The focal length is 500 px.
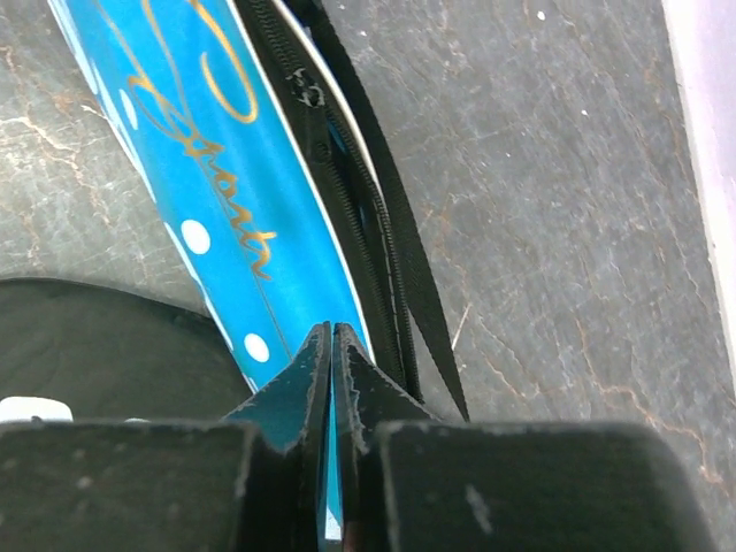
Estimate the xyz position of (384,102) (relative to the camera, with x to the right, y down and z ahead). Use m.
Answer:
(0.013, -0.144, 0.415)

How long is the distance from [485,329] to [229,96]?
12.89 inches

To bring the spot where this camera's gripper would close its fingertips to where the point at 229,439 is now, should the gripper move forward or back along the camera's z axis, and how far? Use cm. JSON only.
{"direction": "back", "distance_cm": 11.6}

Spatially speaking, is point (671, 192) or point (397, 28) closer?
point (397, 28)

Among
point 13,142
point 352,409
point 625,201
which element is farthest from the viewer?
point 625,201

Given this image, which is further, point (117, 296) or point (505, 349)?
point (505, 349)

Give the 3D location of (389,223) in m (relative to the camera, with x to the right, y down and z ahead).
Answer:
(0.008, -0.020, 0.192)

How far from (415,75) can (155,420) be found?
340mm

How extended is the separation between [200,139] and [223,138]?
1.4cm

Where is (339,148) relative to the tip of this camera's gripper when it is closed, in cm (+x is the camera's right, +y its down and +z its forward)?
(0.0, -6.3, 3.1)

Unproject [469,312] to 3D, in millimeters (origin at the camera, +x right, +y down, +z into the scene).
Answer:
(89, 32, 445)

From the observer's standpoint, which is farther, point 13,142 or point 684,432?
point 684,432

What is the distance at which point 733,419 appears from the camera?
0.558 meters

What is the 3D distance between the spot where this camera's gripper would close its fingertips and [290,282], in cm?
6.6

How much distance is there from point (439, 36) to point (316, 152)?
31.1cm

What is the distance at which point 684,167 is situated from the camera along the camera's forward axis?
529 mm

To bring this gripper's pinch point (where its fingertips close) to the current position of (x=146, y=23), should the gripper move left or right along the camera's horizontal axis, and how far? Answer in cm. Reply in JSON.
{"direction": "left", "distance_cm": 7.8}

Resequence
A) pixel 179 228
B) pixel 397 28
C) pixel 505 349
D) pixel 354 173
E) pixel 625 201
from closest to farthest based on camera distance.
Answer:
1. pixel 354 173
2. pixel 179 228
3. pixel 397 28
4. pixel 505 349
5. pixel 625 201

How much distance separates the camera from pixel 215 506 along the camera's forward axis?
30 mm

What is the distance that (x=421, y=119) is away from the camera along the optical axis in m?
0.427

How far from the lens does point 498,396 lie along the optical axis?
456 mm

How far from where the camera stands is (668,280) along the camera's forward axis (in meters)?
0.524

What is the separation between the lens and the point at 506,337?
45.8 cm

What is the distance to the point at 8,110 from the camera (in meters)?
0.322

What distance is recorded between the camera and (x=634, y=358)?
510 millimetres

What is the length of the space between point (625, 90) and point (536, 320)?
0.246m

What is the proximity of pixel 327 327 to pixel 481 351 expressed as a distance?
1.094 feet
